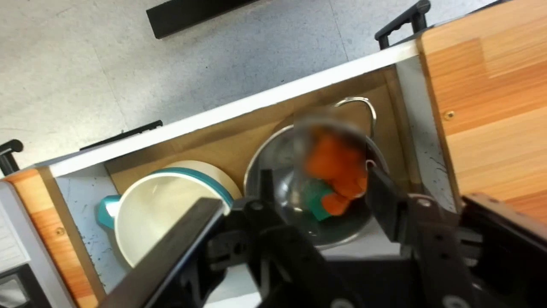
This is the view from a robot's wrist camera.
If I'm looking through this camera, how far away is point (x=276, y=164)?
Roughly 32.5 cm from the viewpoint.

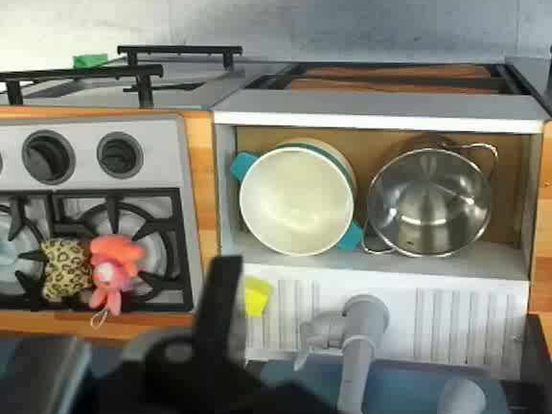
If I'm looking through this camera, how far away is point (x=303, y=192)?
Roughly 80.1 cm from the viewpoint.

